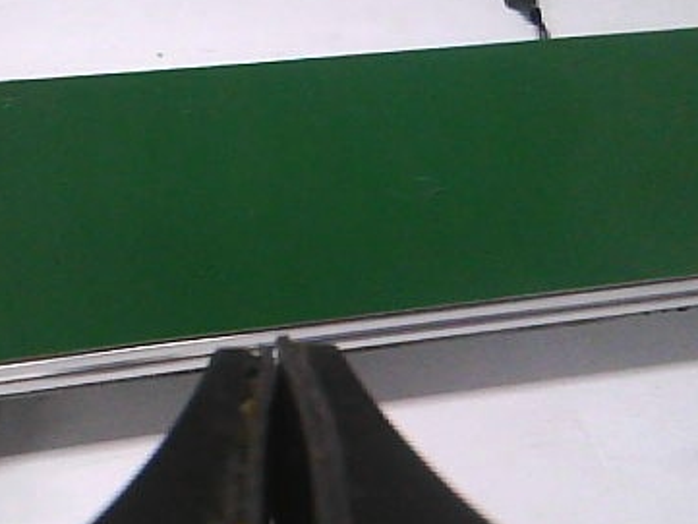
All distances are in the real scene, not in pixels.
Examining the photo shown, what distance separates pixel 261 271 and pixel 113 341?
0.213 ft

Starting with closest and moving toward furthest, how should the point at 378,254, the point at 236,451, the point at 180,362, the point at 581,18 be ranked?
the point at 236,451 → the point at 180,362 → the point at 378,254 → the point at 581,18

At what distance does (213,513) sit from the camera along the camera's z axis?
0.259ft

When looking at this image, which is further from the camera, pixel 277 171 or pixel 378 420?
pixel 277 171

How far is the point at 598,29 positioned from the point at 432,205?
26.3cm

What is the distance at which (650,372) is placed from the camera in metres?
0.455

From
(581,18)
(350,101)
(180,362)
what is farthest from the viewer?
(581,18)

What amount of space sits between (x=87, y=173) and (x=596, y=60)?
10.04 inches

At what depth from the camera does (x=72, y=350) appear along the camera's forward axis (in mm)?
345

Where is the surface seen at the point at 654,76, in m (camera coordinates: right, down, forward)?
(0.149, -0.091, 0.475)

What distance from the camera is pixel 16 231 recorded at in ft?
1.224

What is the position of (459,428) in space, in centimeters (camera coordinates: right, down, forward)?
(4.7, 7.2, 42.5)

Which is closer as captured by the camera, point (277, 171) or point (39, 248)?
point (39, 248)

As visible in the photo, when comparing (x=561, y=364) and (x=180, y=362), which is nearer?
(x=180, y=362)

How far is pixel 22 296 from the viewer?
0.355 meters

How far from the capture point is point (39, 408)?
15.92 inches

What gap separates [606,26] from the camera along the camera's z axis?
23.96 inches

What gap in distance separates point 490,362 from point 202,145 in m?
0.165

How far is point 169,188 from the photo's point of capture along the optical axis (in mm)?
396

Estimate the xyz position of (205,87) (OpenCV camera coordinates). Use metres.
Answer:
(-0.067, -0.081, 0.434)

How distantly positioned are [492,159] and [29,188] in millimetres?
202

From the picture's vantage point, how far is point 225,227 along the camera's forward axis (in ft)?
1.271

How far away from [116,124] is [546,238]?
0.631ft
